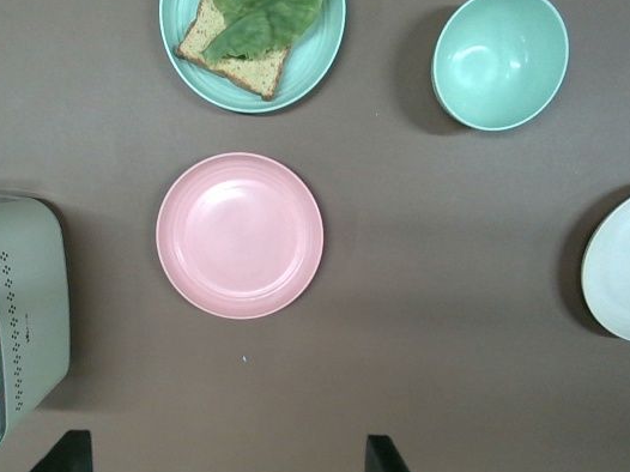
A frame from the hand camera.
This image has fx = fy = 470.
the pink plate located at (240,234)_width - 0.200 m
